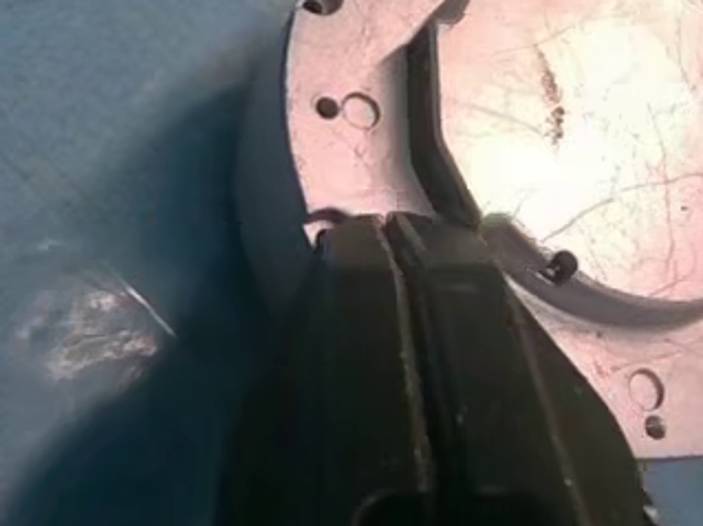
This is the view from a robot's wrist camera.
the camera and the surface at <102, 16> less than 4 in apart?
no
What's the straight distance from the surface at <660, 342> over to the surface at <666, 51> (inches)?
around 2 in
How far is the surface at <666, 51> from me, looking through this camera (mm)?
around 133 mm
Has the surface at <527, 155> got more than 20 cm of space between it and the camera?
no
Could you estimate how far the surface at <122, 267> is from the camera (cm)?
around 12 cm
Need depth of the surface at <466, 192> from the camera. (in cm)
around 11 cm
